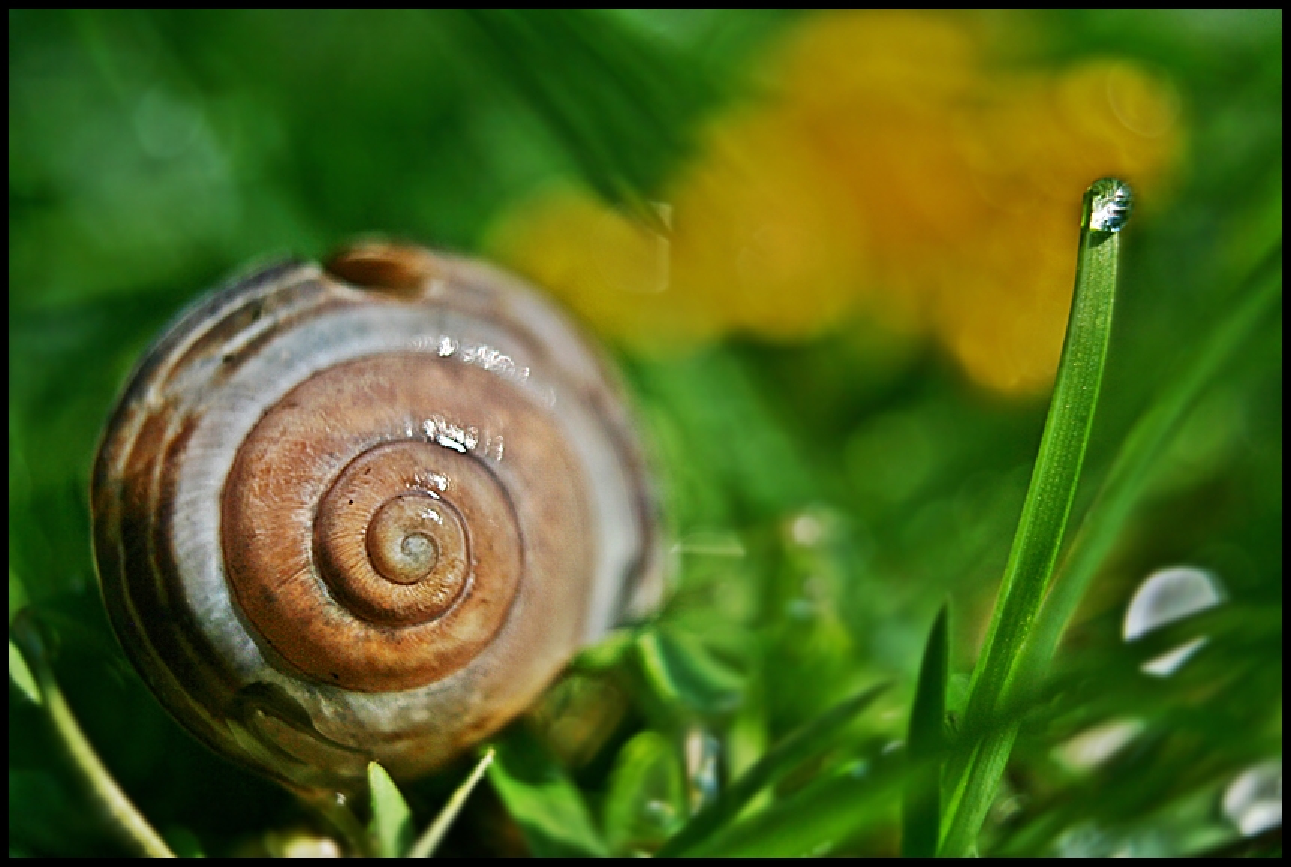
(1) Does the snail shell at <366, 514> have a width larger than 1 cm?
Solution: yes
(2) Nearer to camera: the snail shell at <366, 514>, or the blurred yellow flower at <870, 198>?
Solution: the snail shell
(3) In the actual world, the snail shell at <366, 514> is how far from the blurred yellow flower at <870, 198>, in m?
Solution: approx. 0.043 m
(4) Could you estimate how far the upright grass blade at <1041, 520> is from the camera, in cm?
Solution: approx. 6.5 cm
